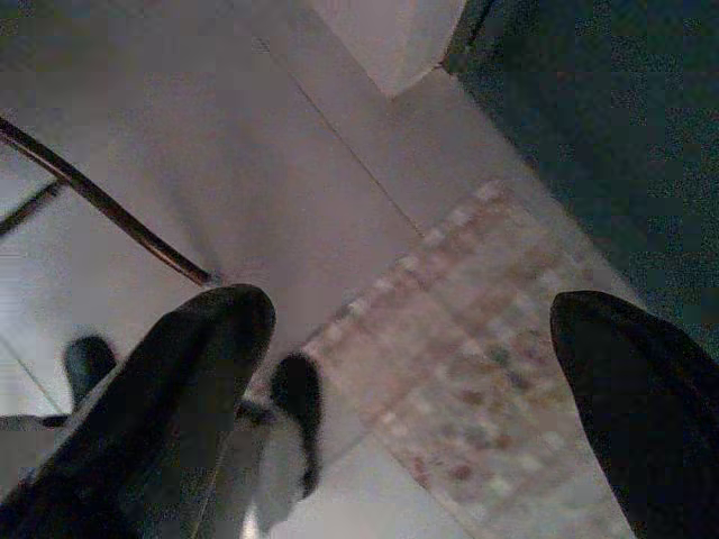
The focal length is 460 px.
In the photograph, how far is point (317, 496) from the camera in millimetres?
637

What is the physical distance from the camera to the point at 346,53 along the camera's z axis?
25.74 inches

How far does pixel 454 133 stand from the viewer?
65.2cm

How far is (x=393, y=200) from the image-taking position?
0.645 m

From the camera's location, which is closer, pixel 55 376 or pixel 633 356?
pixel 633 356

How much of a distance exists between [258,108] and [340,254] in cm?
24.0

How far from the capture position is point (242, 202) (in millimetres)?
640

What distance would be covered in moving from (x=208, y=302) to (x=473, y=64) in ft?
2.035

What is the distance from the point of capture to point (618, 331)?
0.077m

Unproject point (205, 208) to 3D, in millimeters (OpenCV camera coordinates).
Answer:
(-216, -78, 635)

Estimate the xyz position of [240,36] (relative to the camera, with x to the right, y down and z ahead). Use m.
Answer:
(-0.171, -0.329, 0.654)

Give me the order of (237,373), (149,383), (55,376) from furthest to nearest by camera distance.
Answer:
(55,376), (237,373), (149,383)

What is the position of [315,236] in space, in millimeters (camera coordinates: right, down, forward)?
(-63, -39, 641)

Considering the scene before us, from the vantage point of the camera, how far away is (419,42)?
1.729 ft

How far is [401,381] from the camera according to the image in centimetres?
64.9

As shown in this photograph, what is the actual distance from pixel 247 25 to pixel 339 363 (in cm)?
50.5

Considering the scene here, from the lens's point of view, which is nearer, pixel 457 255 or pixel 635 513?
pixel 635 513

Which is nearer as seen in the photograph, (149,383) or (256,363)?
(149,383)

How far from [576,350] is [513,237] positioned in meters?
0.597

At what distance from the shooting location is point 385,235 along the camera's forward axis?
642 millimetres

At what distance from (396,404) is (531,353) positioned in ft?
0.681

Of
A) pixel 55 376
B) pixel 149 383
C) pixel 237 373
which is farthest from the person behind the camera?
pixel 55 376

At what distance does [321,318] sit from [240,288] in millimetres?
541
